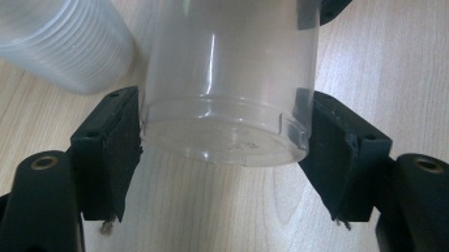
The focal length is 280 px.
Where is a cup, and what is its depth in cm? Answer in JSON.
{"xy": [226, 105], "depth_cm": 6.7}
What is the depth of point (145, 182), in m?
0.197
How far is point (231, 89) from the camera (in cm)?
6.8
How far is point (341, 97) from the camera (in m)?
0.196
